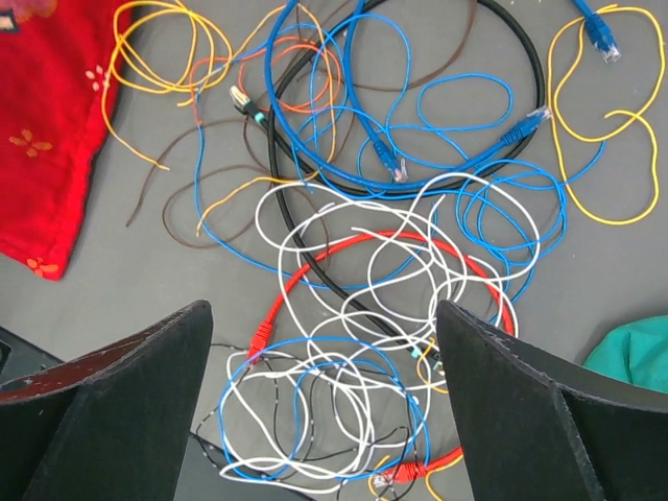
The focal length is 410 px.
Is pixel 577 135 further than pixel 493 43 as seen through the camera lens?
No

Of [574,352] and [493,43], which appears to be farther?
[493,43]

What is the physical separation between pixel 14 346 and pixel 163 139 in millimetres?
255

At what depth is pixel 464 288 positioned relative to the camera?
0.344m

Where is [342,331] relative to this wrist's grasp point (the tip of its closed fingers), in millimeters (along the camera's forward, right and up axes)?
(205, 11, -47)

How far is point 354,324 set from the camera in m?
0.351

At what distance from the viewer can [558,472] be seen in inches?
2.79

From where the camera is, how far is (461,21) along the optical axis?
1.243 ft

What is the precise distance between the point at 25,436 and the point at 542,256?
0.354 metres

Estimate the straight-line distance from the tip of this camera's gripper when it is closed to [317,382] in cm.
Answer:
22.3

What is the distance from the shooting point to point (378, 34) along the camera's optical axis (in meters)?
0.390

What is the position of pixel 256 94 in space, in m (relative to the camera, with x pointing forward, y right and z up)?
(0.399, -0.076, 0.156)

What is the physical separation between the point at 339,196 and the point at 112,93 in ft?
0.838

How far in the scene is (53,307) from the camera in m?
0.404

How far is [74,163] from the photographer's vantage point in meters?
0.404

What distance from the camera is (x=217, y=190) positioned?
39.2 centimetres

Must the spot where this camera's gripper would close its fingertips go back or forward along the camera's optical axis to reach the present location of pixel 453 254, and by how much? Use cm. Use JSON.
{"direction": "forward", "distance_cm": 19.6}

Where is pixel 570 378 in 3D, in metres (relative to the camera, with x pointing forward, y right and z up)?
(0.080, 0.047, -0.025)

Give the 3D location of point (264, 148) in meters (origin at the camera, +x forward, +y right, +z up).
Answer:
(0.391, -0.066, 0.101)

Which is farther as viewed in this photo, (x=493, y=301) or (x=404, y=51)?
(x=404, y=51)

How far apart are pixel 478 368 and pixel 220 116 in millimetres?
370

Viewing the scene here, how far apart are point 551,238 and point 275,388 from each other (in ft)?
0.880

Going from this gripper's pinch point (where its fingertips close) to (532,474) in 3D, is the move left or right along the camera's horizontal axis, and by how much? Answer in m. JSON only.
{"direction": "right", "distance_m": 0.043}

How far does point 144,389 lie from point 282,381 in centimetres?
27.7

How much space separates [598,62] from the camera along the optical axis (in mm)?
354

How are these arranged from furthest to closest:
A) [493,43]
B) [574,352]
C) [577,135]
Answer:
[493,43], [577,135], [574,352]

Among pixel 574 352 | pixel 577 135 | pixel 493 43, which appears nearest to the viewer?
pixel 574 352
